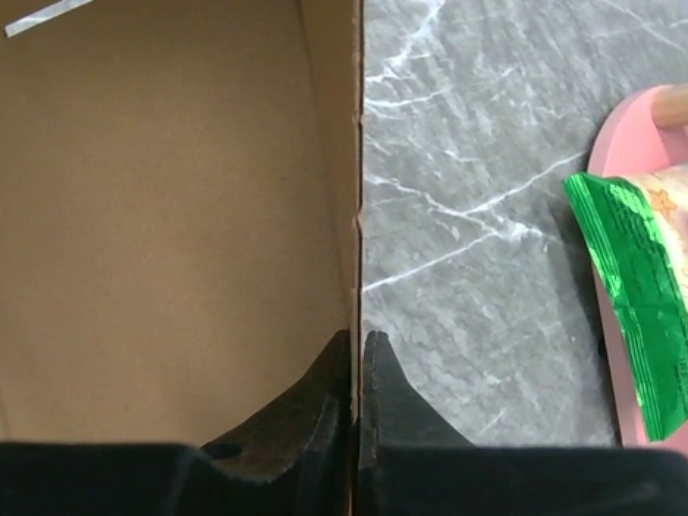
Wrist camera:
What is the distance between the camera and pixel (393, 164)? Depth: 34.1 cm.
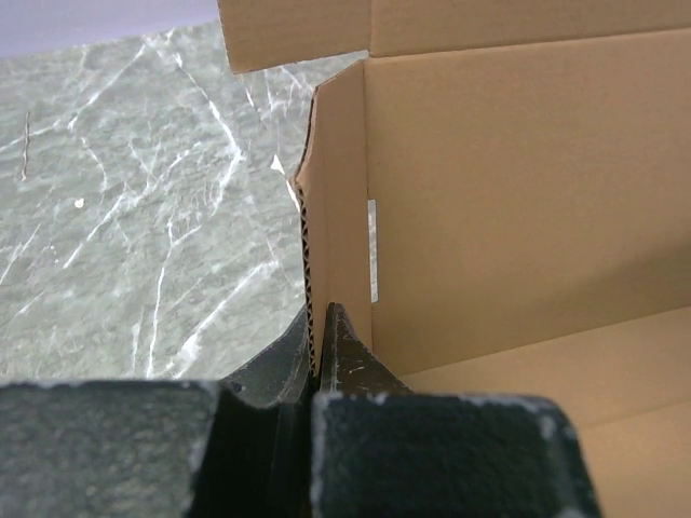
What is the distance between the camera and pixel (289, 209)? Depth: 37.0 cm.
